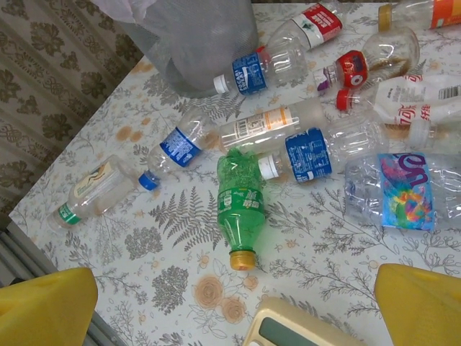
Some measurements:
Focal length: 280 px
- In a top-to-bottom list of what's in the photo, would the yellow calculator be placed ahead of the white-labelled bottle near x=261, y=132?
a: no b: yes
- a
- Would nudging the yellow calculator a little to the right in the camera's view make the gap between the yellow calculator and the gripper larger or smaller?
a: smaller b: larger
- b
